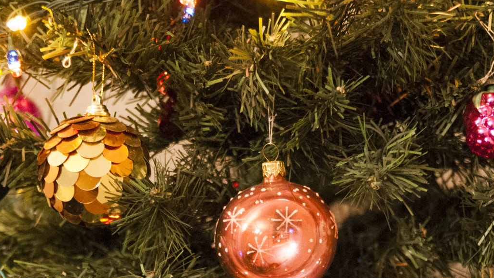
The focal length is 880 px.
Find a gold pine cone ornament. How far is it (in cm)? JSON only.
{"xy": [89, 165], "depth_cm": 45.6}
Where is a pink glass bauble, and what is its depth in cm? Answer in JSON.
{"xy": [276, 235], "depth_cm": 44.0}
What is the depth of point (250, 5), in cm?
57.2
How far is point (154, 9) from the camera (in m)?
0.52
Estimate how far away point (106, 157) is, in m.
0.46
